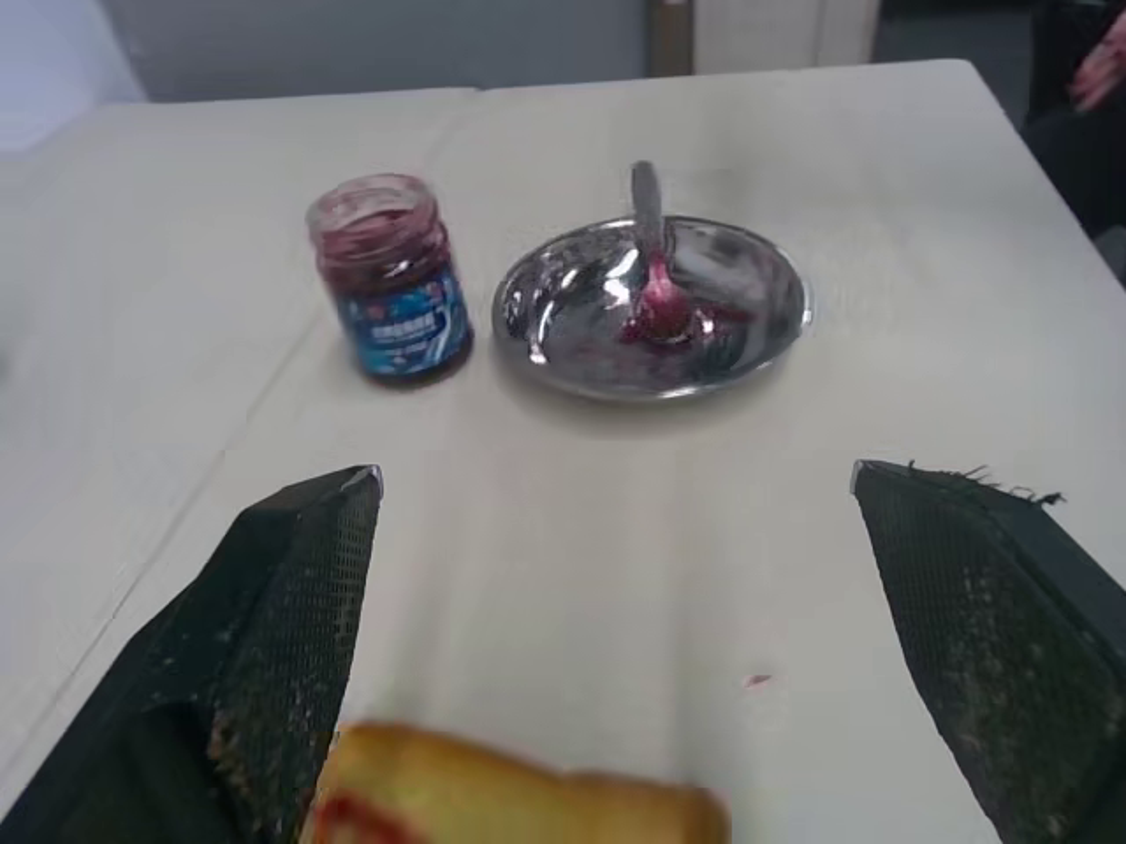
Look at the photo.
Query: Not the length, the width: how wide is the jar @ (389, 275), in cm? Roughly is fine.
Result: Approximately 5 centimeters
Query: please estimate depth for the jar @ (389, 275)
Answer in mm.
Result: Approximately 277 millimeters
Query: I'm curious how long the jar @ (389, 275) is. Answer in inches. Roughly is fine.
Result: Approximately 3 inches
